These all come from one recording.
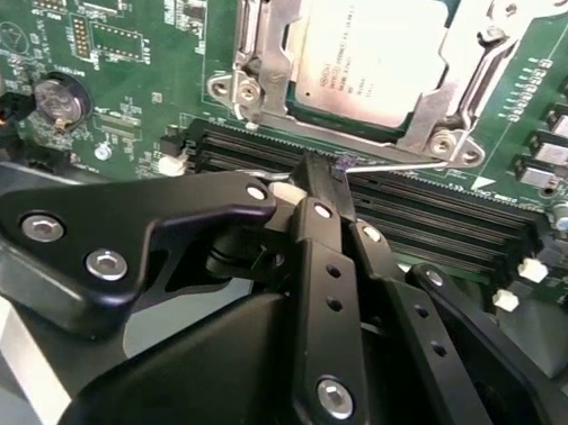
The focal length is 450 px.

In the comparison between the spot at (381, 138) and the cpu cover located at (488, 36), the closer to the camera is the cpu cover located at (488, 36).
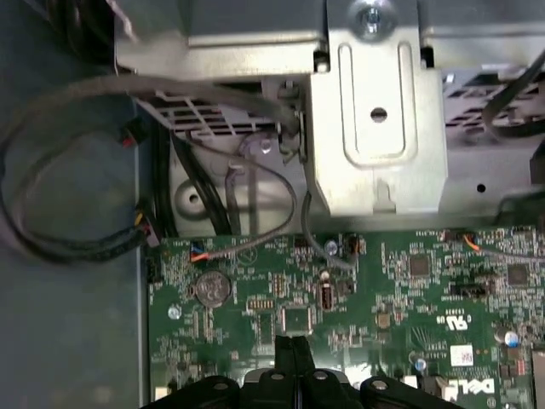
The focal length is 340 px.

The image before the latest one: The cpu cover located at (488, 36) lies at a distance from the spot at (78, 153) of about 17.4 centimeters.
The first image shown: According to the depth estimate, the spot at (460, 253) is 18.9 centimeters from the camera.
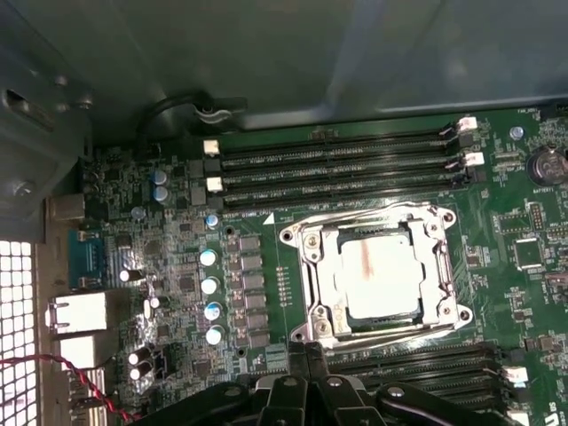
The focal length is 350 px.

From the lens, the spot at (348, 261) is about 19.0 centimeters away.
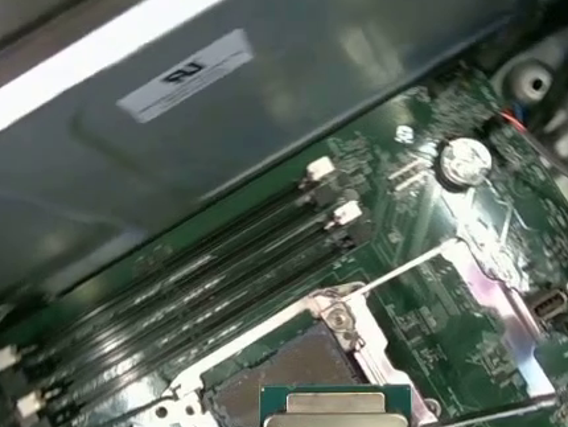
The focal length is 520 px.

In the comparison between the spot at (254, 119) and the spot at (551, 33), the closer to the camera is the spot at (254, 119).
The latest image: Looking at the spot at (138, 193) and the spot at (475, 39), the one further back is the spot at (475, 39).
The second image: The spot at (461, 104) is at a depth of 16.5 centimeters.
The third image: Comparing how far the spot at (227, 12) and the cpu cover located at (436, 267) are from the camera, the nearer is the spot at (227, 12).
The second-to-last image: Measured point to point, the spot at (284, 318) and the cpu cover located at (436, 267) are 8.8 centimeters apart.
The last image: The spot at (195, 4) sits 7.5 centimeters from the camera.
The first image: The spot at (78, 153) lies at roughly 20.5 centimeters from the camera.
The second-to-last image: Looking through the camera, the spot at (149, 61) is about 13.6 centimeters away.
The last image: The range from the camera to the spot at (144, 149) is 14.1 centimeters.
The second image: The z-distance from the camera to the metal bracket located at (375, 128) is 12.1 centimeters.
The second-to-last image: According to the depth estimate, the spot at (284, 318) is 19.2 centimeters from the camera.
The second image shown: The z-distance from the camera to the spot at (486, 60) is 12.4 centimeters.
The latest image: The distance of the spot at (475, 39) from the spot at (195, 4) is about 17.6 centimeters.
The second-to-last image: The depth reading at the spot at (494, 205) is 20.6 centimeters.
